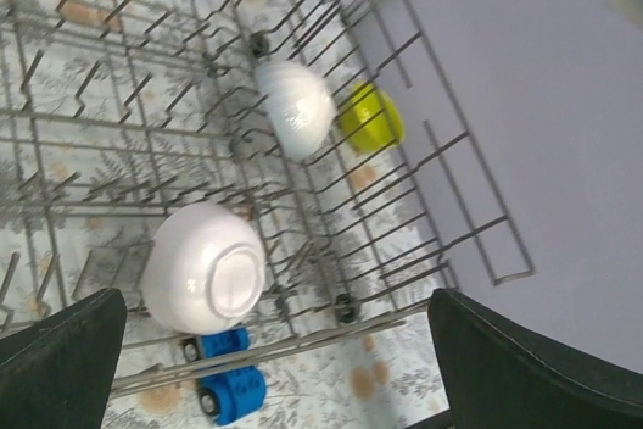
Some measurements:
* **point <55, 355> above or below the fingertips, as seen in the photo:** Below.
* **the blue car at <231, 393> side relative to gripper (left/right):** Left.
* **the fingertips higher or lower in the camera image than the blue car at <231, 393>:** Higher.
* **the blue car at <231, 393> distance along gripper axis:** 104 millimetres.
